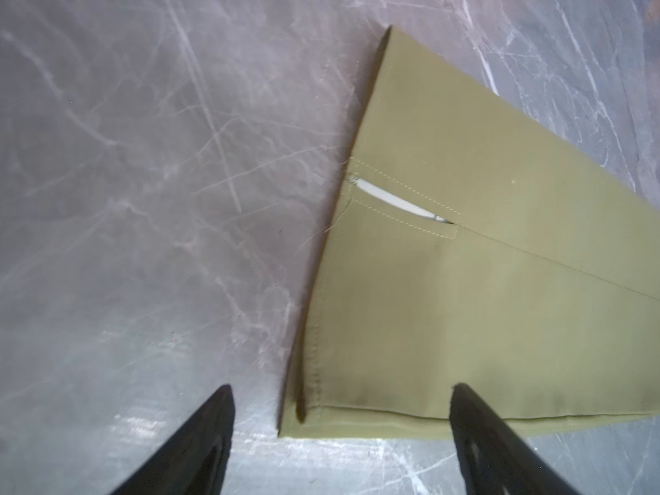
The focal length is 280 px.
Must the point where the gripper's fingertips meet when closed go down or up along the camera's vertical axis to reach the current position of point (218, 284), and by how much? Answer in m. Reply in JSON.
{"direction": "up", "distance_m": 0.030}

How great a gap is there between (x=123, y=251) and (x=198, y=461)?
110 mm

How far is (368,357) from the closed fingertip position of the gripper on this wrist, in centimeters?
8.1

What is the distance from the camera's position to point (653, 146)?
0.278 m

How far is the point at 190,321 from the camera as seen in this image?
0.151m

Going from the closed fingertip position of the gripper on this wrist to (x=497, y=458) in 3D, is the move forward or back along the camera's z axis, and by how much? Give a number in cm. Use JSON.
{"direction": "back", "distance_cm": 2.6}

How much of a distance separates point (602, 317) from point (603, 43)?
254 millimetres

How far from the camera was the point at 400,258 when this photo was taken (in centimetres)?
18.0

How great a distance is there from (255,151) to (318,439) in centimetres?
16.3

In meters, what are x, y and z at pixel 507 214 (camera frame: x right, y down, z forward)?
(0.135, -0.023, 0.202)

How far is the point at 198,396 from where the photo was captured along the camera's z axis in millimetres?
150

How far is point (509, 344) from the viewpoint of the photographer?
0.198 m

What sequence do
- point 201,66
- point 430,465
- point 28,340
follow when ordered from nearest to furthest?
point 28,340 → point 201,66 → point 430,465

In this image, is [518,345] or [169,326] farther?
[518,345]

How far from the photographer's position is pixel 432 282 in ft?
0.601

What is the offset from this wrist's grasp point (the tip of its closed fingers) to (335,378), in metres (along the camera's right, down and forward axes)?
(-0.001, 0.023, 0.071)

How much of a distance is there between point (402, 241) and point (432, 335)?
2.46 inches

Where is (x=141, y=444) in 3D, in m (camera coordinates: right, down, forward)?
(-0.092, 0.090, 0.143)

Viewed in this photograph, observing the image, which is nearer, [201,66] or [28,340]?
[28,340]

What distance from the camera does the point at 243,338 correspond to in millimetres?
157

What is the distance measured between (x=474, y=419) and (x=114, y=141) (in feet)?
0.623

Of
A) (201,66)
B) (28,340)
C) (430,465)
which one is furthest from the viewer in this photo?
(430,465)

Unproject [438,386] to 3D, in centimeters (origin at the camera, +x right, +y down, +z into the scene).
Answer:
(7.3, 8.7, 18.3)

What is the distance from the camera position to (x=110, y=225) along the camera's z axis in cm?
14.3

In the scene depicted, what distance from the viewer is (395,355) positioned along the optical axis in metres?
0.176

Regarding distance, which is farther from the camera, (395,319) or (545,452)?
(545,452)

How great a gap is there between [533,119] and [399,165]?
0.443 feet
